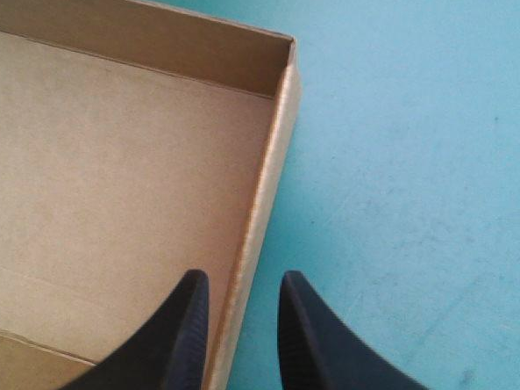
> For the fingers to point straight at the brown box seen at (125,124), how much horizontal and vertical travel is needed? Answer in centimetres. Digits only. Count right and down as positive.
-7.0, -1.6
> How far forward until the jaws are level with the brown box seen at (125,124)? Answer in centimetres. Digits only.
15.7
